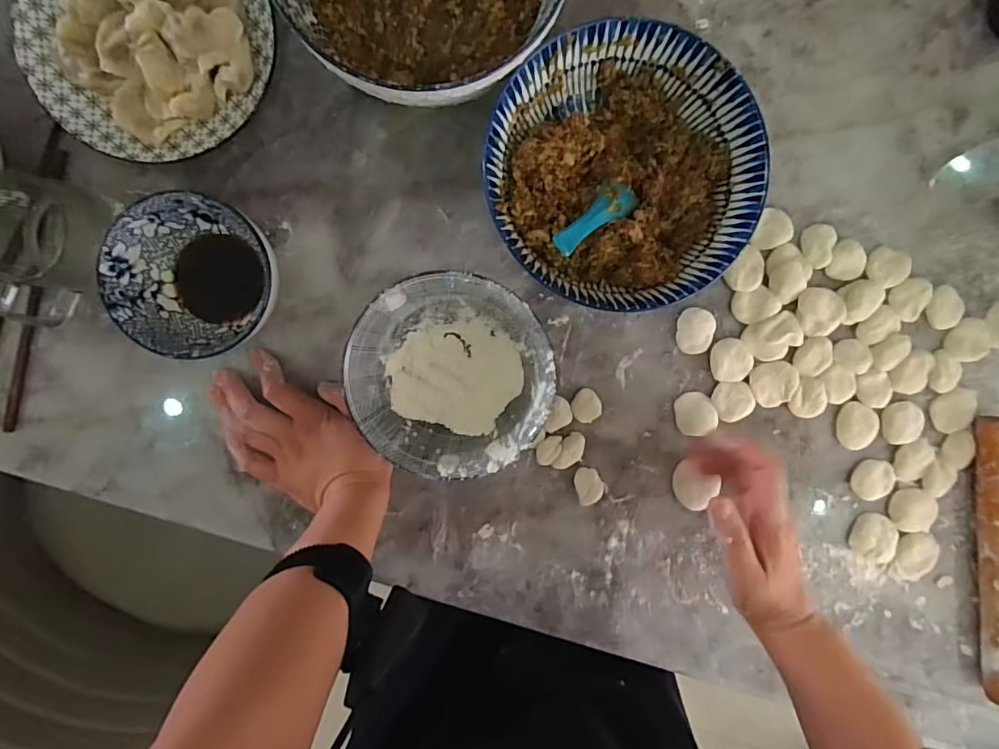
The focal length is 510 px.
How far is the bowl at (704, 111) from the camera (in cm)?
41.6
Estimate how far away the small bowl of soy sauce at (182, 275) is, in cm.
42.1
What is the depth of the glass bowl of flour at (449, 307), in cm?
42.9
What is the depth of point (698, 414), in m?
0.469
